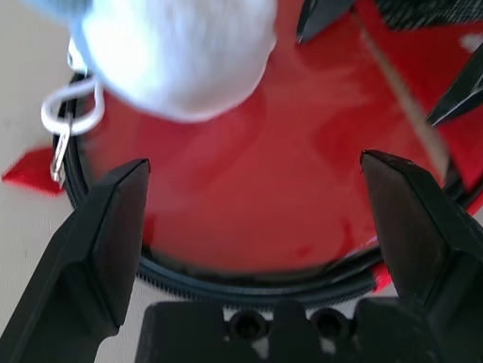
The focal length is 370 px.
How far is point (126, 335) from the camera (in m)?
0.14
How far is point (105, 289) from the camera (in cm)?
8.1
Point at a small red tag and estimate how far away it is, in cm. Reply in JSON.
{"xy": [28, 172], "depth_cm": 17.4}
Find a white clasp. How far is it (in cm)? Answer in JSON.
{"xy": [69, 110], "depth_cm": 17.7}
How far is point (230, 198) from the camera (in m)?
0.16
